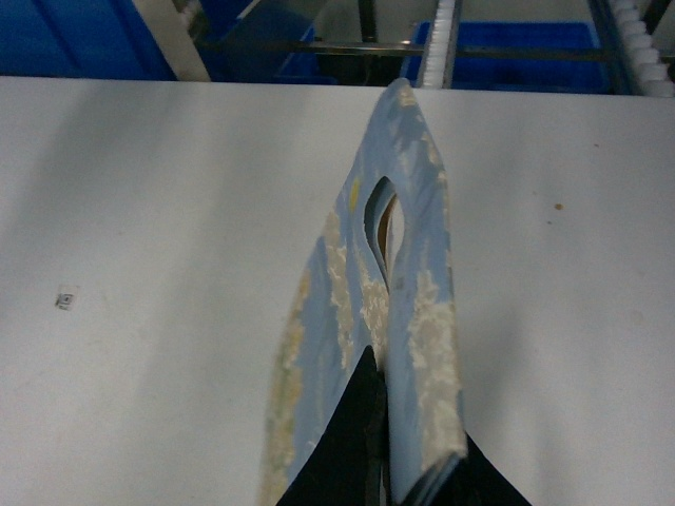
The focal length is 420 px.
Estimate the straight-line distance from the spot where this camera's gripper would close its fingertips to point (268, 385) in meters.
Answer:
0.185

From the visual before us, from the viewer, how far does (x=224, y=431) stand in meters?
0.259

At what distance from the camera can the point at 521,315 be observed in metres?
0.266

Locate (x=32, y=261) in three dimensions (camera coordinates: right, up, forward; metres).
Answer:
(-0.255, 0.002, 0.339)

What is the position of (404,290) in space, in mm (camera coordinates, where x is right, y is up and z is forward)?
(11, -5, 80)

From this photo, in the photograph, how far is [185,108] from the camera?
39.6 cm

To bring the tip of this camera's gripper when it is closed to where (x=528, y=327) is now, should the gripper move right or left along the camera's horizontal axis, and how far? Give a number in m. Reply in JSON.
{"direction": "right", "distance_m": 0.105}

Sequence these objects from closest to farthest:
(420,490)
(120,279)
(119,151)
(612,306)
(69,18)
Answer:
(420,490) < (612,306) < (120,279) < (119,151) < (69,18)

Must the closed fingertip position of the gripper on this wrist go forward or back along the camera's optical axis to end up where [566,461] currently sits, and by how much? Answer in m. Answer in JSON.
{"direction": "forward", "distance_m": 0.126}

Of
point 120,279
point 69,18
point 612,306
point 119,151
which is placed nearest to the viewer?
point 612,306

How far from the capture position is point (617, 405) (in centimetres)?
23.6

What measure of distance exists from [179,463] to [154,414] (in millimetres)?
36

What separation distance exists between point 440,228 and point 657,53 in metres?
0.571

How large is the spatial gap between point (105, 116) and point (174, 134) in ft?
0.280

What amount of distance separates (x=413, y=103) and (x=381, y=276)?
0.045 m

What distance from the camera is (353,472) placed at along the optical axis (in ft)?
0.206

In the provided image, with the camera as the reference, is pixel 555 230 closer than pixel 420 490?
No

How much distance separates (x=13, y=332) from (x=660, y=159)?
1.619 ft

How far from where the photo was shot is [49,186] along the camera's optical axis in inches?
14.84

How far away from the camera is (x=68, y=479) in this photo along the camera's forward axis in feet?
0.847

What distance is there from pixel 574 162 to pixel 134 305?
0.343 metres

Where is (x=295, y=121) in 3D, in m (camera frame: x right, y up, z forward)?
(-0.044, 0.125, 0.367)

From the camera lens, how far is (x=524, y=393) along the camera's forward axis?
245mm

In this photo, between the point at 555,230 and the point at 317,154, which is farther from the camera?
the point at 317,154

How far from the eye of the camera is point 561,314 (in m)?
0.263

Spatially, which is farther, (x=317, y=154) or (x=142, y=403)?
(x=317, y=154)

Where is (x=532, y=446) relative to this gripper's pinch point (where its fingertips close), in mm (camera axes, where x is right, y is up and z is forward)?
(94, -78, 131)
